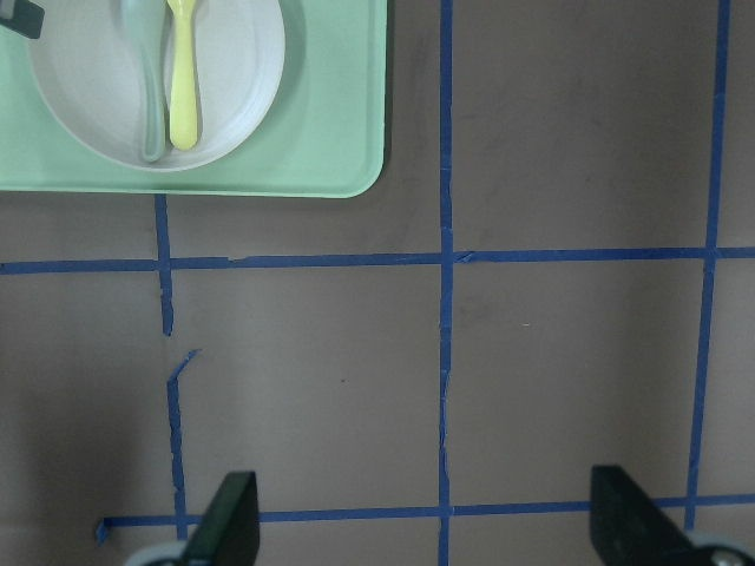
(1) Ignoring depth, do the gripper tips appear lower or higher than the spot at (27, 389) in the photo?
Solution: lower
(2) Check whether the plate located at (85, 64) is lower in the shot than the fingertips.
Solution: no
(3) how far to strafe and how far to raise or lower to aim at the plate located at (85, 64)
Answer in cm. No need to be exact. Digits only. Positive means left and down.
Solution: 26, -21
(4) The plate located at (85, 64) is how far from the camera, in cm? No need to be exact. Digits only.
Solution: 45
